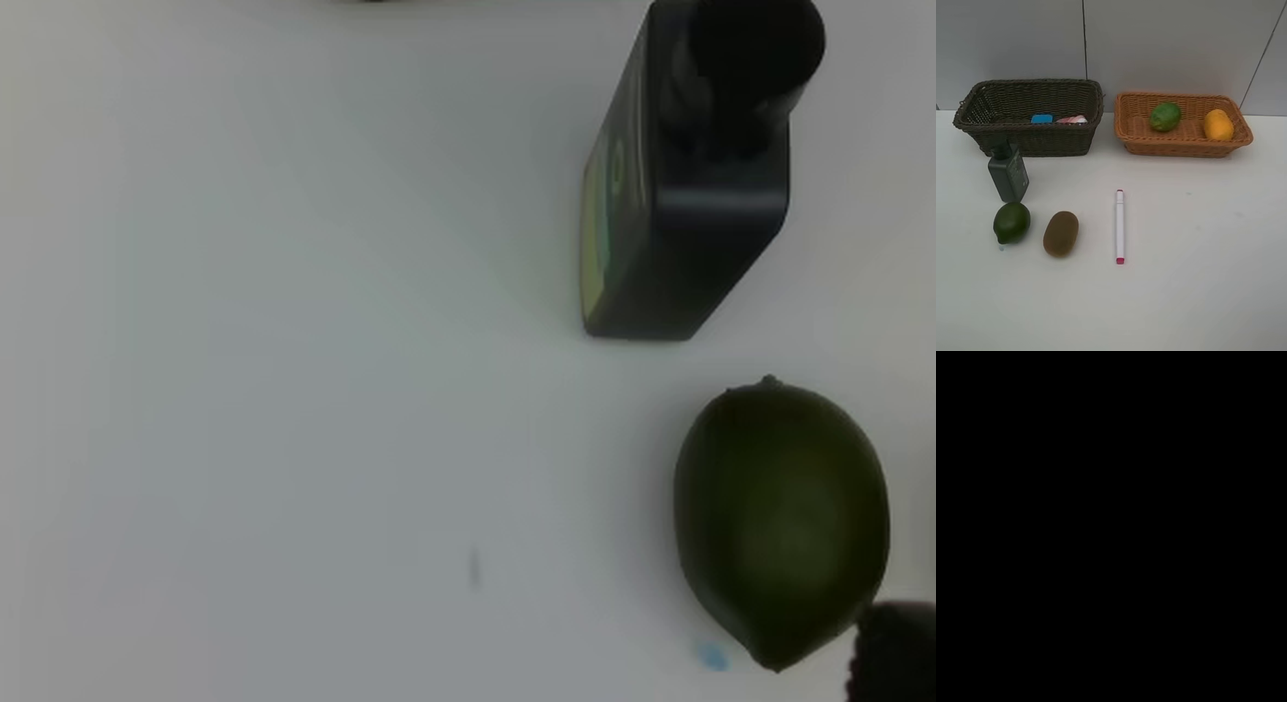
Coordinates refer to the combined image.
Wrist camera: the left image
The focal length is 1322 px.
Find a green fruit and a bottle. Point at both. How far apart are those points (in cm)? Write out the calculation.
Green fruit: pixel (783, 522), depth: about 36.3 cm
Bottle: pixel (696, 159), depth: about 33.2 cm
Offset in the image plane: about 10.0 cm
Depth offset = 36.3 - 33.2 = 3.1 cm
Distance = sqrt(offset in the image plane^2 + depth offset^2) = sqrt(10.0^2 + 3.1^2) = 10.5 cm
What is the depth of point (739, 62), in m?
0.30
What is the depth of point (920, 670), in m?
0.11
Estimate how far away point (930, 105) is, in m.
0.47
